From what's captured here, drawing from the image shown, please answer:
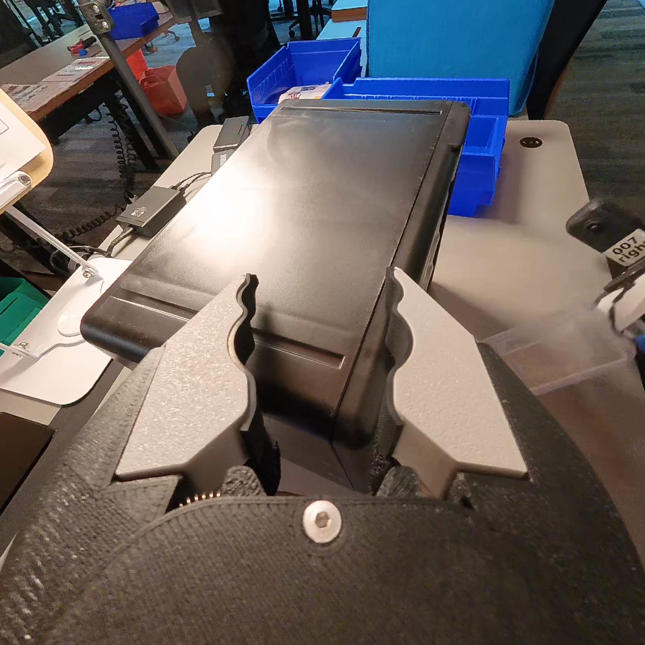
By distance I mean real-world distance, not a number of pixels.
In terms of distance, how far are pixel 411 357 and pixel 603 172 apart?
7.588 ft

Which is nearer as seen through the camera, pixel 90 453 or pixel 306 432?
pixel 90 453

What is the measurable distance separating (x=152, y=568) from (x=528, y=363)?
13.68 inches

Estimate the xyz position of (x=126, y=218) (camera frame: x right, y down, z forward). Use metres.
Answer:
(-0.335, -0.178, 0.532)

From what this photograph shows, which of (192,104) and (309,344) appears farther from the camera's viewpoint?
(192,104)

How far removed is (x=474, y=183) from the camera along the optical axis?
415 millimetres

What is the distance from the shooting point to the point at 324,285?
0.155 metres

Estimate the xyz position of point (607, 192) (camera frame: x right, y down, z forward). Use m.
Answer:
(1.448, -0.665, 1.582)

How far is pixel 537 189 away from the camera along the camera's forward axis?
18.67 inches

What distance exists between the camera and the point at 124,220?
530 mm

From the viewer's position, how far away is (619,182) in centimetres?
161.1

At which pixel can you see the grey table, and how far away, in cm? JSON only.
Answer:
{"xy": [516, 258], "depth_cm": 41.2}

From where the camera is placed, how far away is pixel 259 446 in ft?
0.255

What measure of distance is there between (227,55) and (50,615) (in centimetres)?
246.3

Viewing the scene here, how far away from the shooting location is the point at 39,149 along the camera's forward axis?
1.291 feet

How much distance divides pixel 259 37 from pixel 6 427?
7.968 ft

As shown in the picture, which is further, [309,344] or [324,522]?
[309,344]

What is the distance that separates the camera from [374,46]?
0.756 meters

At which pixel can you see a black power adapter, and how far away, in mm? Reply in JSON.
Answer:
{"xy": [150, 211], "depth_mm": 537}
